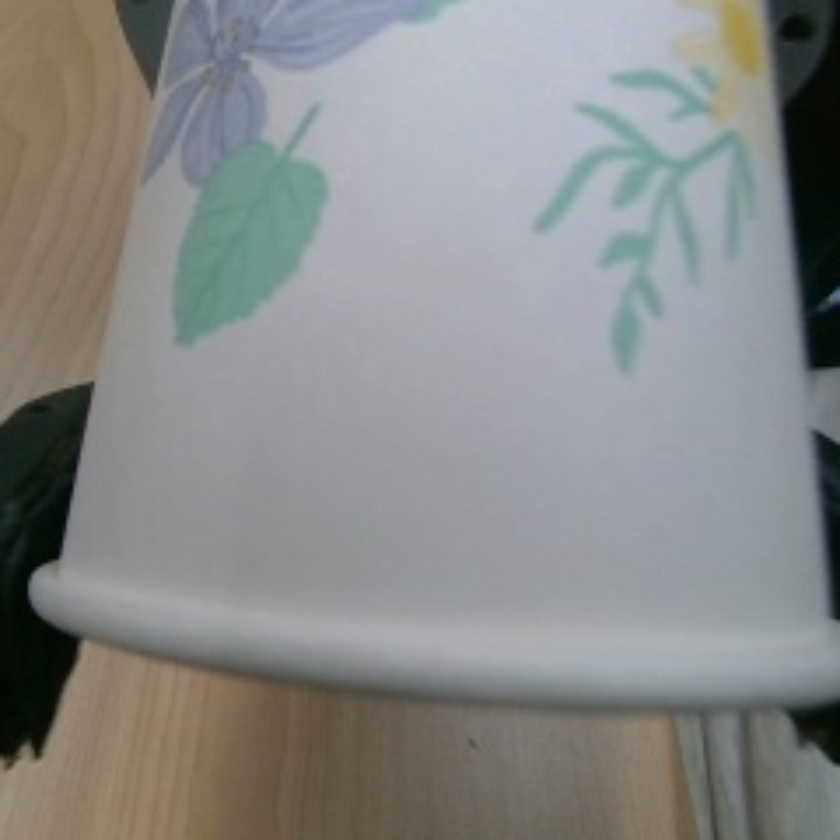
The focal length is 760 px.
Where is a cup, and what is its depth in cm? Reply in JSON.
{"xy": [446, 351], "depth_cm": 5.5}
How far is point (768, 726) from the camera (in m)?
0.199
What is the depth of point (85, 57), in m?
0.352
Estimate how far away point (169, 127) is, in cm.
7.1
